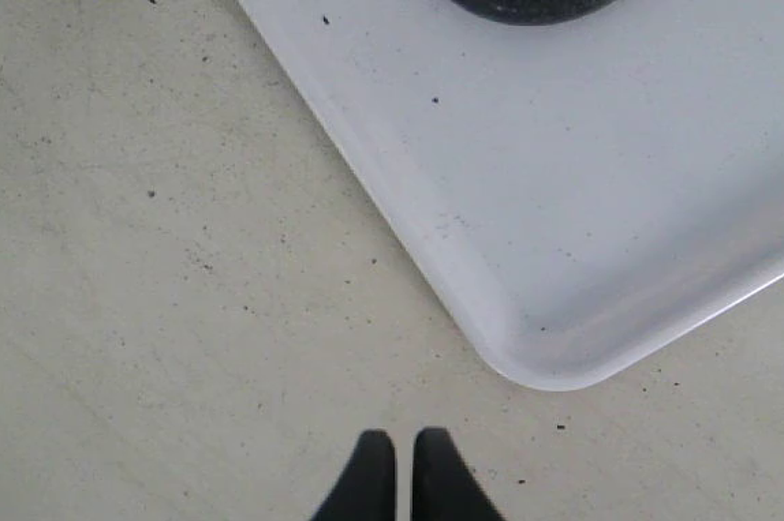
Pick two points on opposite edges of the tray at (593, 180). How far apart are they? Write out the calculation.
Real size: about 12.1 cm
Edge pixels: (543, 27), (543, 388)
Size in the image = 388 - 27 = 361 px
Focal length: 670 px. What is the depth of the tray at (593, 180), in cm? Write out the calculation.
Depth = focal length * real size / size in the image = 670 * 12.1 / 361 = 22.5 cm
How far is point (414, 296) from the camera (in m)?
0.25
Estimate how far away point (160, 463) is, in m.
0.28
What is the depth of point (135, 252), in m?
0.26
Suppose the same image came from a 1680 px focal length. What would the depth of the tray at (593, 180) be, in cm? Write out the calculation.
Depth = focal length * real size / size in the image = 1680 * 12.1 / 361 = 56.3 cm
